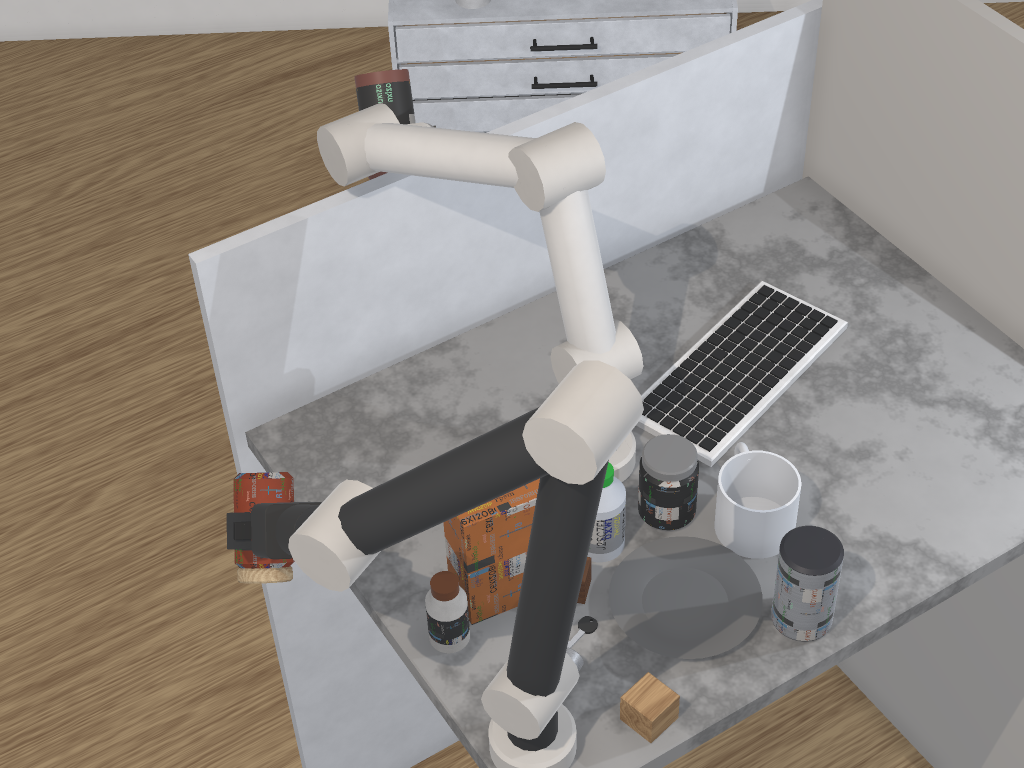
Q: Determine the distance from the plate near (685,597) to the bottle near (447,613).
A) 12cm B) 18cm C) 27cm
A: C)
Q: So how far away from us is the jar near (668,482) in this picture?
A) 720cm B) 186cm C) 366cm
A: B)
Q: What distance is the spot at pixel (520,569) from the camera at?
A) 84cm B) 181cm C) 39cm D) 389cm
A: B)
